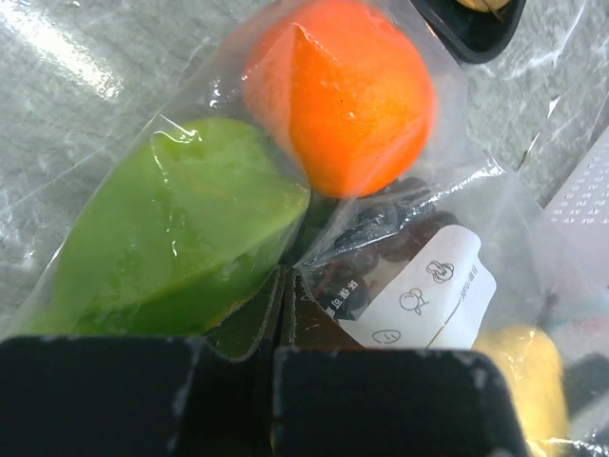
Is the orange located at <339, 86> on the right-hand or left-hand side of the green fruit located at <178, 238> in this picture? Right.
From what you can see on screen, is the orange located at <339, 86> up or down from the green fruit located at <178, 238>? Up.
